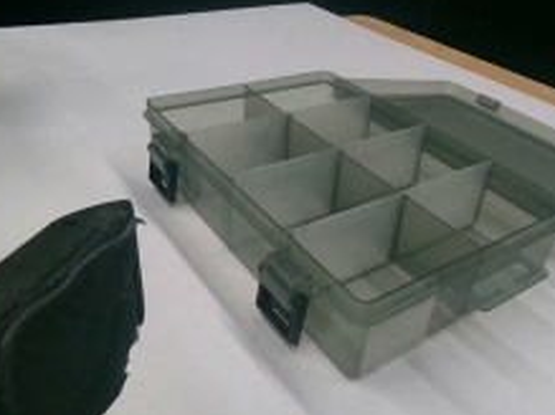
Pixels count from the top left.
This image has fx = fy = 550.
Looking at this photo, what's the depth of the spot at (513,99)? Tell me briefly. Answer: 0.467 m from the camera.
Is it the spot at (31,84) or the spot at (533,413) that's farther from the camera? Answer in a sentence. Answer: The spot at (31,84) is the farther one.
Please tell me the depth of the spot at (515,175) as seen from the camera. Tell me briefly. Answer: Around 0.264 m.
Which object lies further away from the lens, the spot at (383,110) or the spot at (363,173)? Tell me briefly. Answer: Looks like the spot at (383,110).
